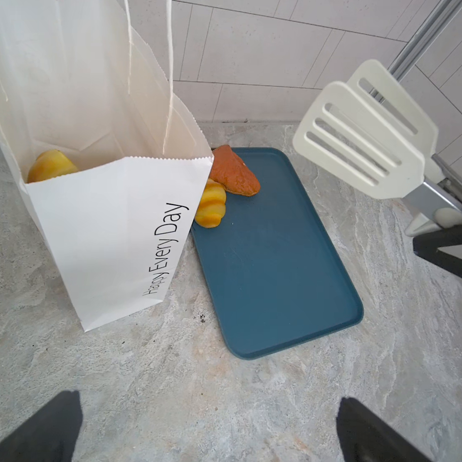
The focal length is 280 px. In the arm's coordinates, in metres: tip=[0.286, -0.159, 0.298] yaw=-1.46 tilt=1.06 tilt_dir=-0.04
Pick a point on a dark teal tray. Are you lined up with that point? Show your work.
Dark teal tray: pixel (283, 294)
Spot straight below the gripper: (140, 429)
Gap right in the image ≈ 0.211 m
Gap up in the image ≈ 0.179 m
Image right, in the arm's axes = (cos(yaw), sin(yaw)) = (cos(-1.46), sin(-1.46)) = (0.111, -0.994)
Image up, in the arm's axes = (-sin(yaw), cos(yaw)) = (0.994, 0.111)
Move = gap right × image right + gap up × image up = 0.211 × (0.111, -0.994) + 0.179 × (0.994, 0.111) = (0.201, -0.190) m
Goal = tip + move = (0.286, -0.159) + (0.201, -0.190) = (0.487, -0.349) m
Distance to move = √(0.201² + (-0.190)²) = 0.277 m
Lined up (within 0.02 m)? 0.277 ≥ 0.02, so no
